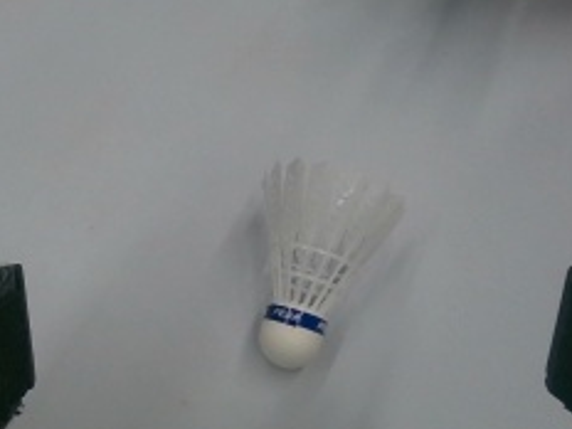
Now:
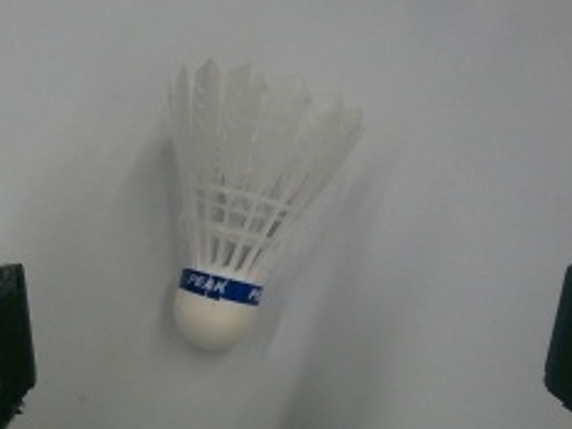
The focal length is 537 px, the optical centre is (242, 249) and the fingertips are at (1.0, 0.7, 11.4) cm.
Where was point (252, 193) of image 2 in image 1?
[323, 250]
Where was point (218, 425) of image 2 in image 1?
out of view
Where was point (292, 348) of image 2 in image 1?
[347, 374]
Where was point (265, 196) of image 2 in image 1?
[332, 252]
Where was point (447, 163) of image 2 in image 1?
[471, 239]
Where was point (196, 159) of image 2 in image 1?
[282, 225]
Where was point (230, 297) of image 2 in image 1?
[304, 324]
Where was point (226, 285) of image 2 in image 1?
[301, 316]
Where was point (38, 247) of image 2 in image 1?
[150, 288]
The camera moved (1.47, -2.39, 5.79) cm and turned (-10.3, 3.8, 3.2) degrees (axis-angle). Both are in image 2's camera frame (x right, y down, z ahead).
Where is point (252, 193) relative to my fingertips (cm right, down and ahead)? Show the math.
Match in image 1: (323, 250)
Lens distortion: small
Without the rotation = (323, 250) rotated by (10.3, -3.8, -3.2) degrees = (285, 149)
Shift in y = 149 - 193 = -44 px
Pixels from centre = 149 - 249 = -100 px
Depth = (focal length * move down - pixels from centre * move ahead) / shift = (537 * (-2.39) - (-100) * 5.79) / (-44) = (-1283.43 - (-579)) / (-44) = -704.43 / (-44) = 16.0 cm
Right of the camera = (x - centre x) * depth / focal length = (252 - 242) * 16.0 / 537 = 0.3 cm
Down from the camera = (y - centre y) * depth / focal length = (193 - 249) * 16.0 / 537 = -1.7 cm
From the fingertips = (right, down, depth) - fingertips = (0.3, -1.7, 16.0) - (1.0, 0.7, 11.4) = (-0.7, -2.4, 4.6) cm
Between the fingers? no
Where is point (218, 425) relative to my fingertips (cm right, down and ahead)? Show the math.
Match in image 1: out of view, so can't triangulate
Depth: about 17.1 cm
Right of the camera = (x - centre x) * depth / focal length = (218 - 242) * 17.1 / 537 = -0.8 cm
Down from the camera = (y - centre y) * depth / focal length = (425 - 249) * 17.1 / 537 = 5.6 cm
From the fingertips = (right, down, depth) - fingertips = (-0.8, 5.6, 17.1) - (1.0, 0.7, 11.4) = (-1.8, 4.9, 5.7) cm
Between the fingers? no
